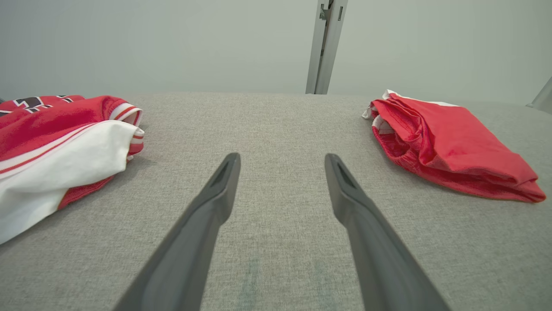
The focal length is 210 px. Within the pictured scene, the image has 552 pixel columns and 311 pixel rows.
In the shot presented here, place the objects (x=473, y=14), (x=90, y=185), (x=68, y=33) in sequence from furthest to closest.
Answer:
(x=473, y=14)
(x=68, y=33)
(x=90, y=185)

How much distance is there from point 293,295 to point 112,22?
732mm

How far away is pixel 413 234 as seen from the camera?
7.00 inches

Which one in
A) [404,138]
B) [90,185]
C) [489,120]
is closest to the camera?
[90,185]

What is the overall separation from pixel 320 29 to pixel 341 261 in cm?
61.5

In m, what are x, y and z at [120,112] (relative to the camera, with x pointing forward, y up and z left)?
(0.240, 0.043, 0.180)

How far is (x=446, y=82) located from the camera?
2.380ft

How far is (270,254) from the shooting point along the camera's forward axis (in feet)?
0.53

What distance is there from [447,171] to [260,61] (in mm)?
554

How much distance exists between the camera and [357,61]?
25.91 inches

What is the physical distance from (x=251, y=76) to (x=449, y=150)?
22.16 inches

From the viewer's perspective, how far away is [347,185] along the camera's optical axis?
3.32 inches

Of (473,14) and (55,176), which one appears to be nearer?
(55,176)

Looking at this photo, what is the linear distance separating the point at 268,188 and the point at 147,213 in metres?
0.11

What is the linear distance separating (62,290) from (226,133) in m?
0.20

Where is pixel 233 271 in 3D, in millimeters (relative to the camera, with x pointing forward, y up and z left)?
(150, -89, 31)

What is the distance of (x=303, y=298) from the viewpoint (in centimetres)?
14.1

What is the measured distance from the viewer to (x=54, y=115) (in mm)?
187

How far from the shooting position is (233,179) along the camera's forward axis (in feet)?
0.30

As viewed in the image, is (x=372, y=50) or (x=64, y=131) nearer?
(x=64, y=131)

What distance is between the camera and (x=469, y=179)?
0.21 m

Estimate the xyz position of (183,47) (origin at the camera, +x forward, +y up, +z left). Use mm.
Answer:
(587, 286, 261)

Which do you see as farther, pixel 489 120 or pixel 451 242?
pixel 489 120
